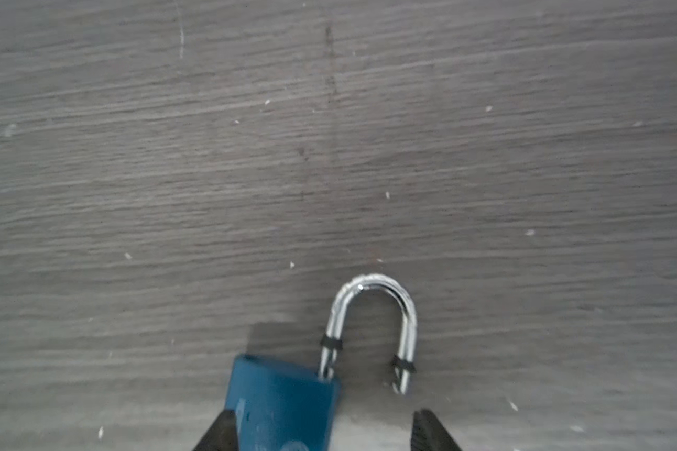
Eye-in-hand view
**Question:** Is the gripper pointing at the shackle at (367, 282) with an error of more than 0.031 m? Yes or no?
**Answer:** No.

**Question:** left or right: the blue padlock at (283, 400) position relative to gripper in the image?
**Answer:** Left.

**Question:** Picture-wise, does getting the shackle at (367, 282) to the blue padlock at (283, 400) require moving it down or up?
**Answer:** Down.

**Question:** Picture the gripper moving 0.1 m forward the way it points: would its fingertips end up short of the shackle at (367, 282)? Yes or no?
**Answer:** No.

